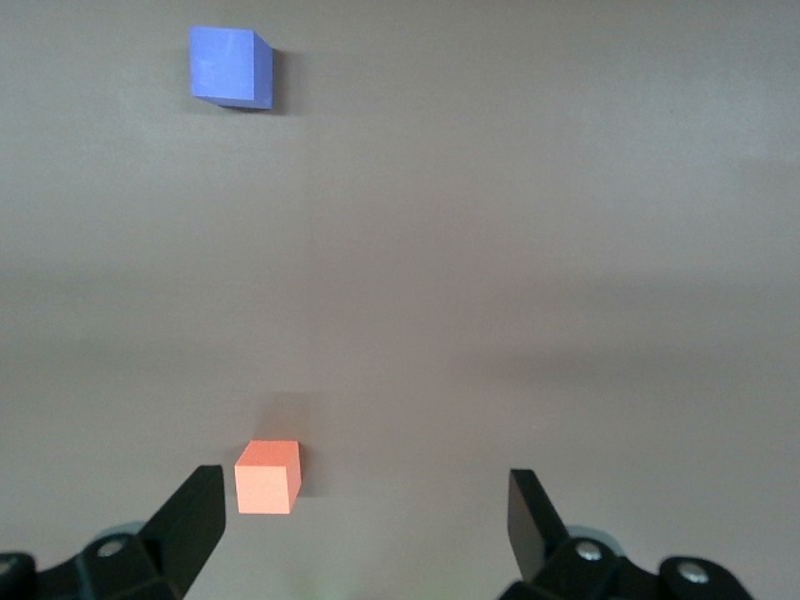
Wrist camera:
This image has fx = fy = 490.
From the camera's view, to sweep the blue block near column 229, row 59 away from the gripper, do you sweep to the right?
no

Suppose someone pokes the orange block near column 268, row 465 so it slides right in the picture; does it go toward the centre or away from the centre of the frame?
toward the centre

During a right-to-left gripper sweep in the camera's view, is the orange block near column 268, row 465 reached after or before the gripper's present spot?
after

